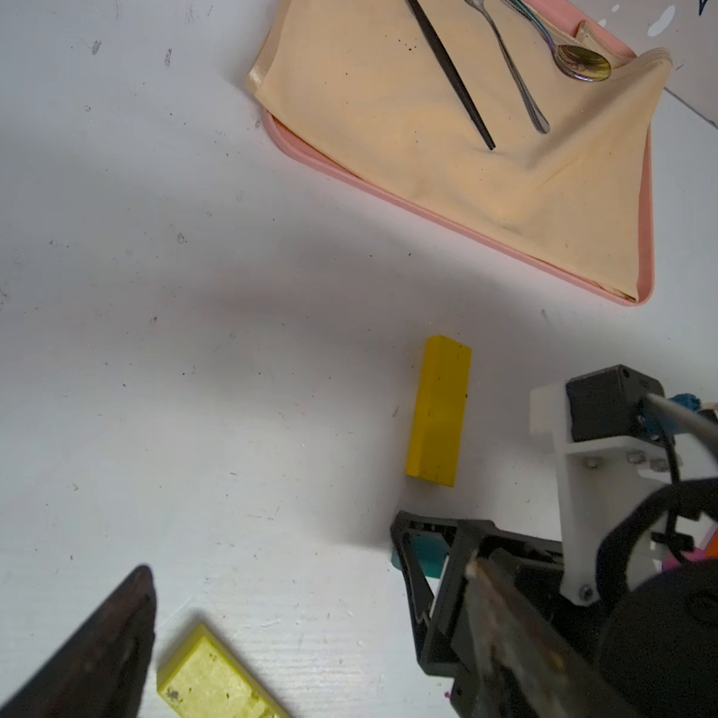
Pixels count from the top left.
* **end effector to the tray at x=644, y=274 axial:** 30 centimetres
* **the tray at x=644, y=274 left/right of gripper:** right
